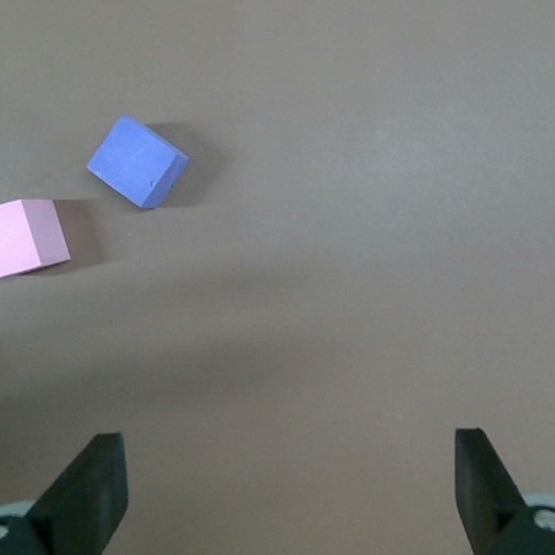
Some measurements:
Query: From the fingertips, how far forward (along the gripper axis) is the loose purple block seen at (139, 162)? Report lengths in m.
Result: ~0.339 m
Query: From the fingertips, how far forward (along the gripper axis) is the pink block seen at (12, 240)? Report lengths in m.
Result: ~0.332 m
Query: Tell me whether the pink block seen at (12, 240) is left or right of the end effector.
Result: left
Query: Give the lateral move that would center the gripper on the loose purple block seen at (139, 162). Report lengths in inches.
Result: 6.0 in left
